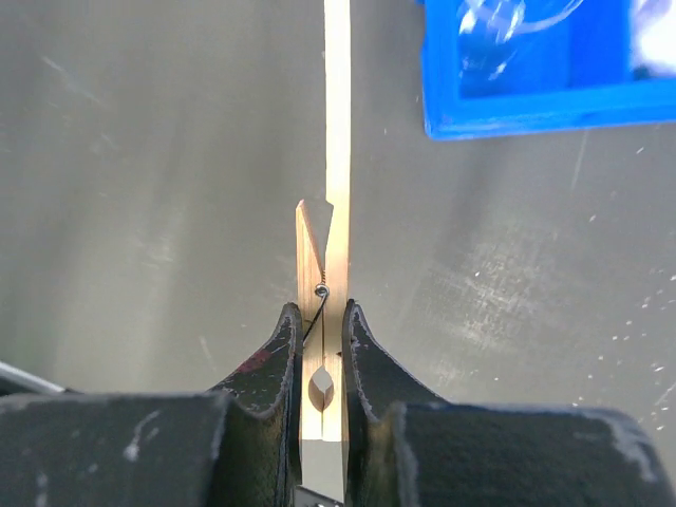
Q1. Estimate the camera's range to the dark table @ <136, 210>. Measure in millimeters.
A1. The depth of the dark table @ <136, 210> is 283 millimeters.

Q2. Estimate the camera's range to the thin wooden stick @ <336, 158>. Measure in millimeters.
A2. The depth of the thin wooden stick @ <336, 158> is 127 millimeters.

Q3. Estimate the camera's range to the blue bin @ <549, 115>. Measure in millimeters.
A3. The depth of the blue bin @ <549, 115> is 174 millimeters.

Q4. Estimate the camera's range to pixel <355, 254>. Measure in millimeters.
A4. The depth of pixel <355, 254> is 274 millimeters.

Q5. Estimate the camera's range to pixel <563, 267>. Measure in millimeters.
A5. The depth of pixel <563, 267> is 263 millimeters.

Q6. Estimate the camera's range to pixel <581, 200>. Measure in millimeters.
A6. The depth of pixel <581, 200> is 256 millimeters.

